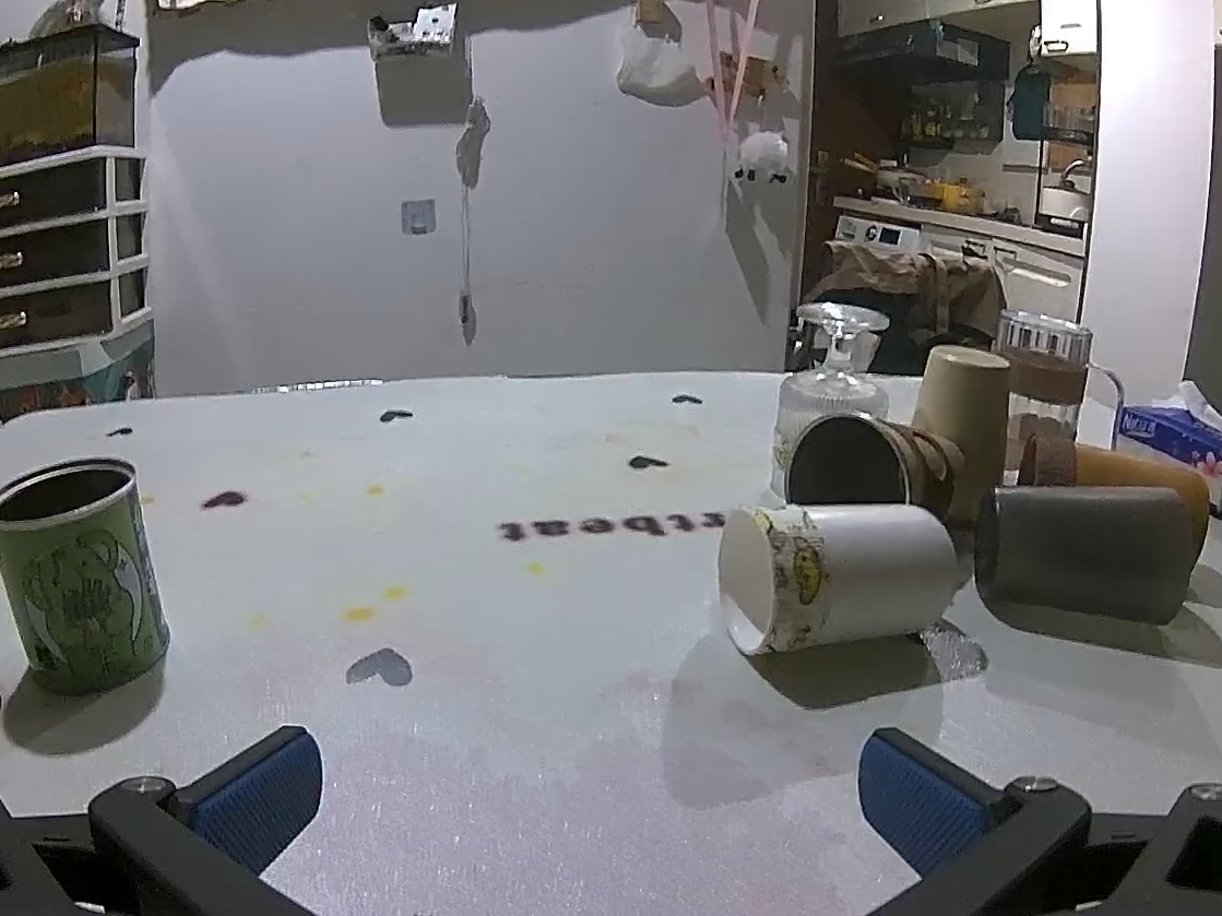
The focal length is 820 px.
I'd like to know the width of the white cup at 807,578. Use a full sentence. The span of the white cup at 807,578 from edge to edge is 0.058 m.
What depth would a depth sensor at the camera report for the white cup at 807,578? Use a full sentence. The range from the camera to the white cup at 807,578 is 0.319 m.
